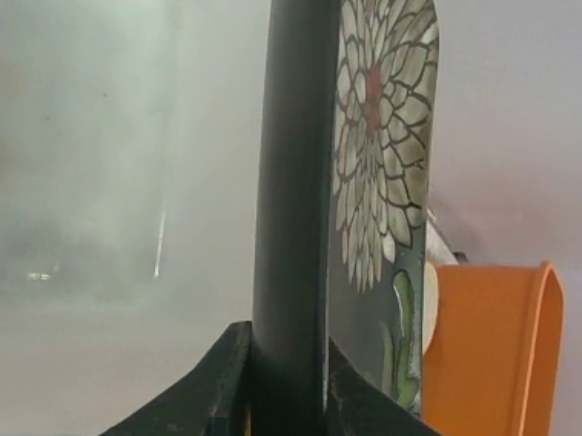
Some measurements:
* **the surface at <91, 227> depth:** 331 mm
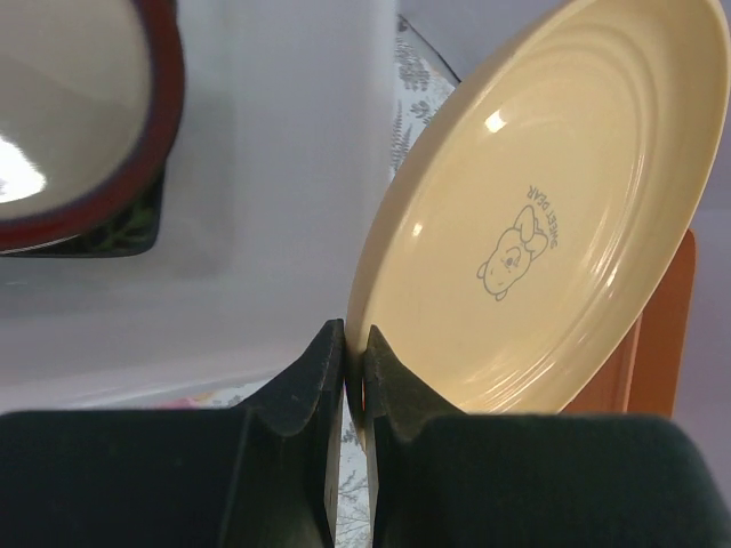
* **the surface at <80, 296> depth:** 273 mm
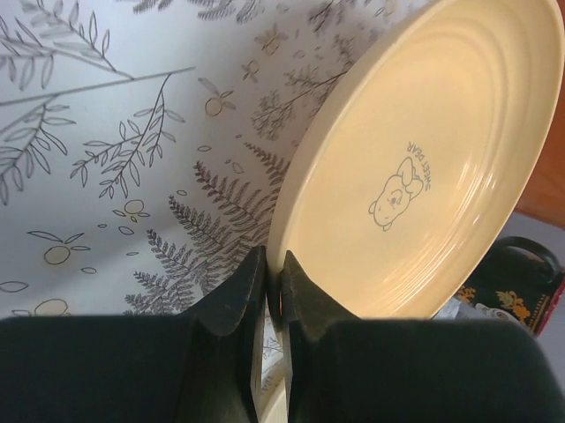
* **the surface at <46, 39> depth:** 108 mm
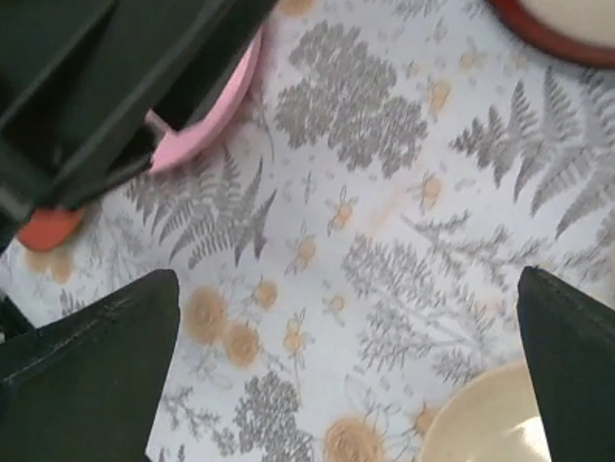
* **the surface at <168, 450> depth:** 451 mm
